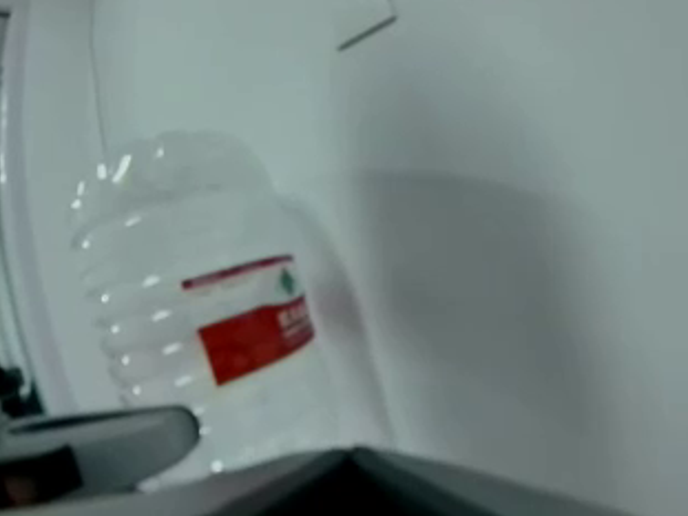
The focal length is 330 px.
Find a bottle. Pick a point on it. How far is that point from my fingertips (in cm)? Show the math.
Where the fingertips would meet: pixel (323, 448), depth ≈ 10.7 cm
Bottle: pixel (191, 280), depth ≈ 27.2 cm
Ahead = object depth - fingertip depth = 27.2 - 10.7 = 16.5 cm
Right of the fingertips ≈ -12.5 cm
Down from the fingertips ≈ -6.3 cm
Straight-line distance = √(ahead² + right² + down²) = √(16.5² + (-12.5)² + (-6.3)²) = 21.6 cm
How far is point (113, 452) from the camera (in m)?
0.116
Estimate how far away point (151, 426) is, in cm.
13.3
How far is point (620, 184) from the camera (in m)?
0.242
